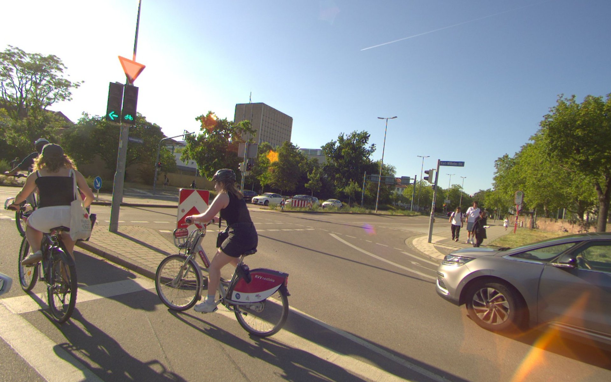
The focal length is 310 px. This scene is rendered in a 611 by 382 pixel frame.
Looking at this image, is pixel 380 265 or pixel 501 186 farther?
pixel 501 186

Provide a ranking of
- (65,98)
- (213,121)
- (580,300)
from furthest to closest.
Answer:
(65,98)
(213,121)
(580,300)

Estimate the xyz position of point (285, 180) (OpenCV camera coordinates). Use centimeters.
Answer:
(-442, -371, 6457)

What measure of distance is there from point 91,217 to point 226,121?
148ft

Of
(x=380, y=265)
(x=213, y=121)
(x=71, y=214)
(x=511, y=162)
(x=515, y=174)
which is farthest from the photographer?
(x=511, y=162)

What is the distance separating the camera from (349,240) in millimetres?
11786

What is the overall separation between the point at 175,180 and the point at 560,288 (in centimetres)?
5512

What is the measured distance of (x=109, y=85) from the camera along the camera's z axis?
6.66m

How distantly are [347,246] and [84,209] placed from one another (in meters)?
8.33

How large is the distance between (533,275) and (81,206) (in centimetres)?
554

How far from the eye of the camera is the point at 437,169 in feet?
44.7

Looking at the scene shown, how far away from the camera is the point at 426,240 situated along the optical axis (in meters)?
14.4

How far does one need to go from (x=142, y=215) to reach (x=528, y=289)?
38.9 feet

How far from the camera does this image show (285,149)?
6332 cm

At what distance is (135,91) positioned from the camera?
6.83 metres

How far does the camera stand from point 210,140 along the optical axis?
44.0 m

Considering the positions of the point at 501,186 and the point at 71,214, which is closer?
the point at 71,214

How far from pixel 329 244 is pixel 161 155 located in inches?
1177

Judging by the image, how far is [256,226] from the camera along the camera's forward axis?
333cm

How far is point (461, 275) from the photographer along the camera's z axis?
491 cm

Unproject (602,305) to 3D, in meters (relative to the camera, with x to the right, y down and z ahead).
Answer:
(3.56, 1.22, 3.78)

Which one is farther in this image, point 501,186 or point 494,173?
point 494,173

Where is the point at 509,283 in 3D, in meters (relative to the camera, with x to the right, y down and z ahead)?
(3.08, 1.22, 4.75)
